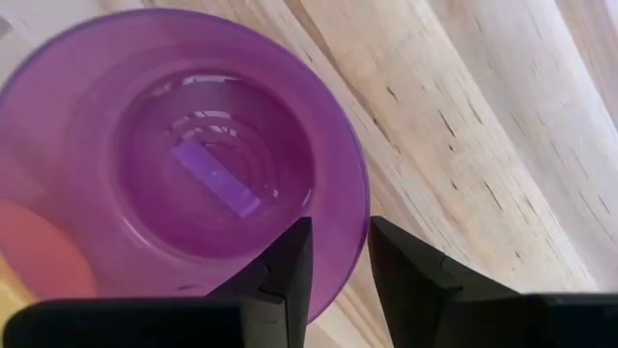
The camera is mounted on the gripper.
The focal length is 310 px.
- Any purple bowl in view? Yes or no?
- Yes
